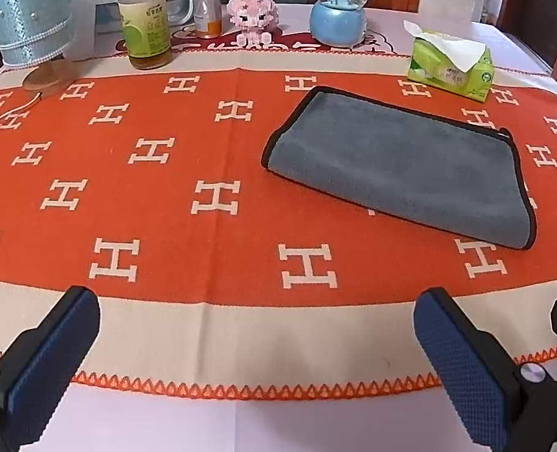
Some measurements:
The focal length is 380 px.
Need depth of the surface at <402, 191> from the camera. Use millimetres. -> Around 363 mm.
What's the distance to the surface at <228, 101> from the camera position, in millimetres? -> Around 479 mm.
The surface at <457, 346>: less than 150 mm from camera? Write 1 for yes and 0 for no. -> 1
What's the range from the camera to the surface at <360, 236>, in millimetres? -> Around 350 mm.
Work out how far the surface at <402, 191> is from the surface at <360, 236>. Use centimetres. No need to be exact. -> Around 7 cm.
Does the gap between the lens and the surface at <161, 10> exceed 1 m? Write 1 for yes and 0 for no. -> 0
